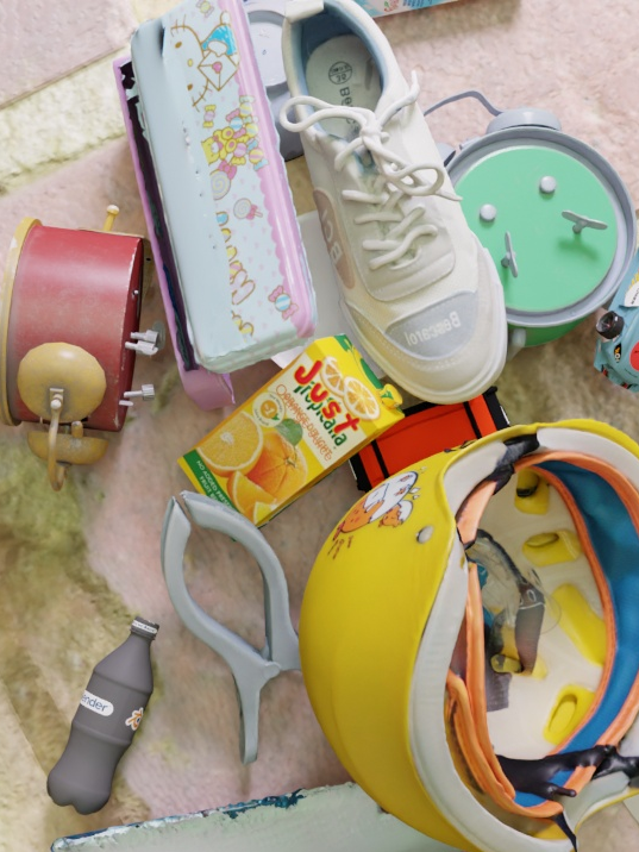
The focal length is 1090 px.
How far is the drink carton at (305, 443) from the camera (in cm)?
61.6
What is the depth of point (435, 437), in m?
0.62
